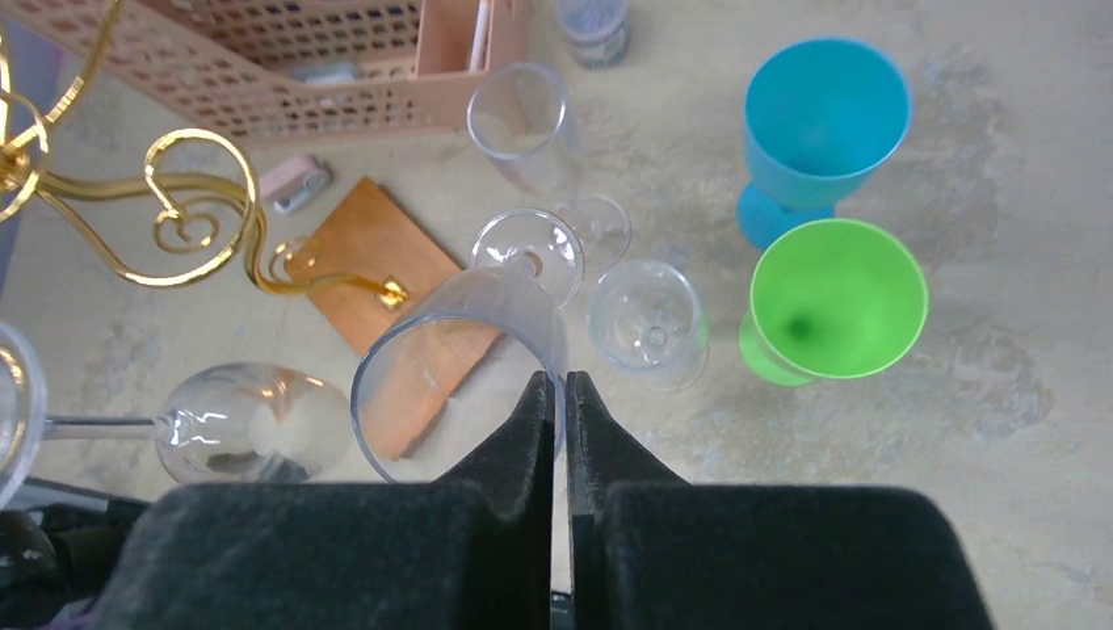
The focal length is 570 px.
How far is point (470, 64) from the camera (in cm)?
50.3
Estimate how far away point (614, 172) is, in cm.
50.2
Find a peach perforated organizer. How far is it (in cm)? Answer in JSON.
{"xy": [206, 53], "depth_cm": 43.8}
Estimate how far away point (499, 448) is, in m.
0.09
